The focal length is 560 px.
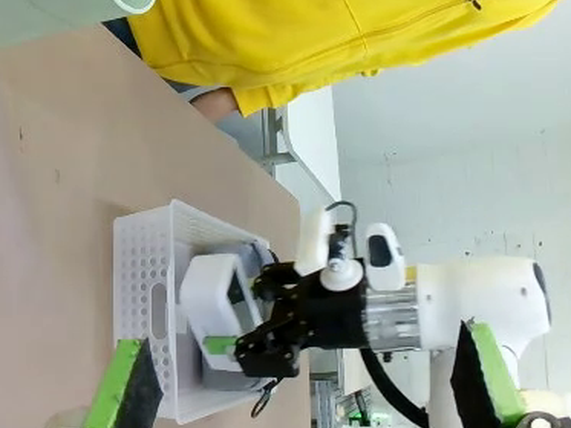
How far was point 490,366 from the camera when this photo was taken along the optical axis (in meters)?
0.116

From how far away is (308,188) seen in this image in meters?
1.660

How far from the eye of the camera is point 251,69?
2.444 ft

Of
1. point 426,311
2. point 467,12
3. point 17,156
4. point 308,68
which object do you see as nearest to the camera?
point 17,156

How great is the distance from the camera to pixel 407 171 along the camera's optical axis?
11.213 ft

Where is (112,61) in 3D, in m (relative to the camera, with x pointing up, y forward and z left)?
(0.164, 0.567, 0.188)

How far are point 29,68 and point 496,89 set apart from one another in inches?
107.06

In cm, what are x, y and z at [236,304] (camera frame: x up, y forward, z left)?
(-9.7, 58.6, 5.2)

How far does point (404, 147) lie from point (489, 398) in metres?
3.369

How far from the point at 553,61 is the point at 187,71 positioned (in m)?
2.308

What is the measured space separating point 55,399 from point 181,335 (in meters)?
0.229

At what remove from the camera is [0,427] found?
359mm

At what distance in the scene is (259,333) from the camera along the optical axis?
54.5 centimetres

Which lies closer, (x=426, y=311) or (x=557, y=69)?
(x=426, y=311)

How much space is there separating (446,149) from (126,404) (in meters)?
3.434

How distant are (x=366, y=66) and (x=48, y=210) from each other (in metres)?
0.496

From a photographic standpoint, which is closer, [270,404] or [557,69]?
[270,404]

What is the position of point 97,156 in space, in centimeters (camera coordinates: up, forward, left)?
(5.6, 52.7, 18.7)

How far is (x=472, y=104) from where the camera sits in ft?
9.458

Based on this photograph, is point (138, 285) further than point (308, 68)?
No

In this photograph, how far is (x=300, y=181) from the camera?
163.7 cm

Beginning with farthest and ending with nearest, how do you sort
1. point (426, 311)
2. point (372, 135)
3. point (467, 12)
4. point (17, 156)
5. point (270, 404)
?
1. point (372, 135)
2. point (270, 404)
3. point (467, 12)
4. point (426, 311)
5. point (17, 156)

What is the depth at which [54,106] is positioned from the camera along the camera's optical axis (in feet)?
1.528
